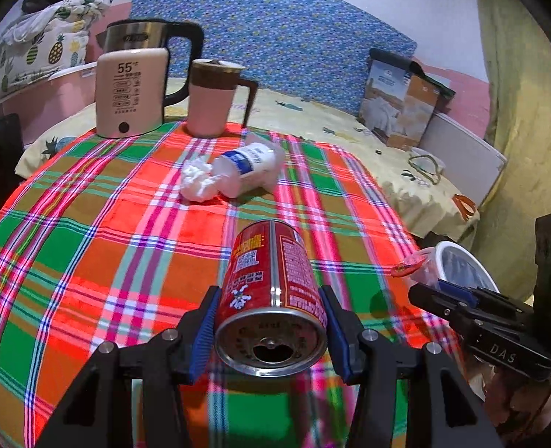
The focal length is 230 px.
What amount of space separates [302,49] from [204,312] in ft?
5.067

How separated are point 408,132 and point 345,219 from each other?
127.9cm

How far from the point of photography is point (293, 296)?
0.085 meters

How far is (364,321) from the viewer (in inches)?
6.91

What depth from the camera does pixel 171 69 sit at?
1.066 m

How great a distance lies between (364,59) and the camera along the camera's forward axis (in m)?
1.170

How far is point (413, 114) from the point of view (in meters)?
1.065

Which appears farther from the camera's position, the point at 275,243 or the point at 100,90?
the point at 100,90

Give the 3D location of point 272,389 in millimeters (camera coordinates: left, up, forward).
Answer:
(1, -105, 117)

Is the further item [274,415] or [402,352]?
[274,415]

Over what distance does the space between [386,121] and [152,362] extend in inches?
58.20

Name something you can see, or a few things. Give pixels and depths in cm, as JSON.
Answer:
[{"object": "pink mug", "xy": [213, 96], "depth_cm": 32.0}, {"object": "kettle", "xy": [132, 88], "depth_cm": 26.6}, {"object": "tipped white yogurt cup", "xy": [251, 166], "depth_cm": 23.0}, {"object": "crumpled white tissue", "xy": [198, 179], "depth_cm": 21.2}, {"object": "red drink can", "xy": [272, 292], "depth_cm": 8.5}, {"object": "plaid tablecloth", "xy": [87, 255], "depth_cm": 14.4}]

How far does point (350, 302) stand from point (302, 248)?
0.315 ft

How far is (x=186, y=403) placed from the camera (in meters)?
0.095

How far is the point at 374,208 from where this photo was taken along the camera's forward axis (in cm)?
33.1

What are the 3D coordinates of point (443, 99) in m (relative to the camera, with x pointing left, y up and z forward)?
(-1.122, 0.842, 1.035)

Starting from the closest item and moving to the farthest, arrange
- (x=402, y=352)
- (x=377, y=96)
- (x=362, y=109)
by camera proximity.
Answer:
(x=402, y=352), (x=377, y=96), (x=362, y=109)

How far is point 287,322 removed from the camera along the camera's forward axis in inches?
3.12
